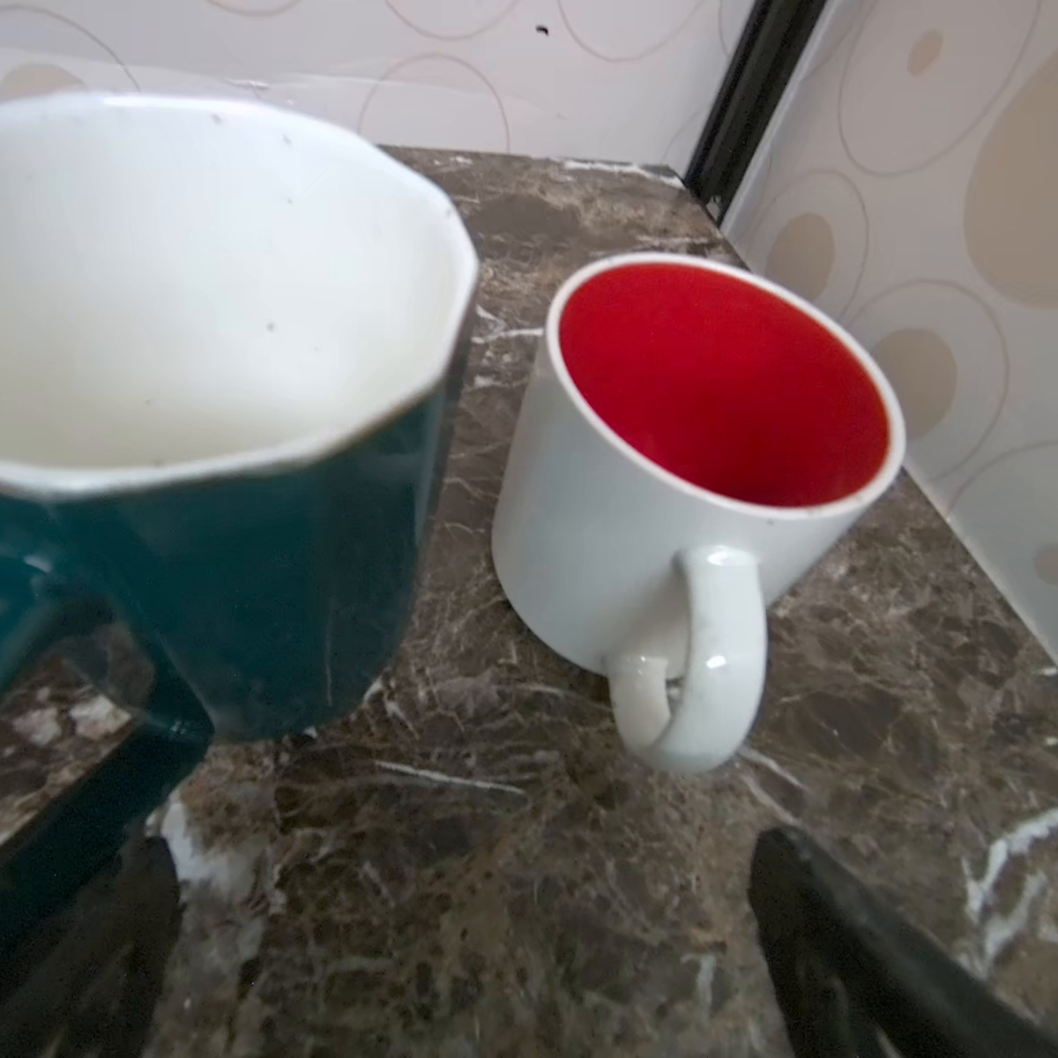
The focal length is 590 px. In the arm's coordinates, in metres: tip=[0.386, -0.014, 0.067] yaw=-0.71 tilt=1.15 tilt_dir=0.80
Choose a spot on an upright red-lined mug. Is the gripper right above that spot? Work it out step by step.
Upright red-lined mug: at (678, 512)
Going straight down, the gripper lands at: (433, 916)
Error right in the image ≈ 0.039 m
Error up in the image ≈ 0.052 m
Image right, in the arm's axes = (cos(yaw), sin(yaw)) = (cos(-0.71), sin(-0.71)) = (0.758, -0.652)
Image up, in the arm's axes = (-sin(yaw), cos(yaw)) = (0.652, 0.758)
Move = error right × image right + error up × image up = 0.039 × (0.758, -0.652) + 0.052 × (0.652, 0.758) = (0.063, 0.014) m
New position = tip + move = (0.386, -0.014) + (0.063, 0.014) = (0.449, 0.000) m
Length of the move = √(0.063² + 0.014²) = 0.065 m
Lined up (within 0.02 m)? 0.065 ≥ 0.02, so no
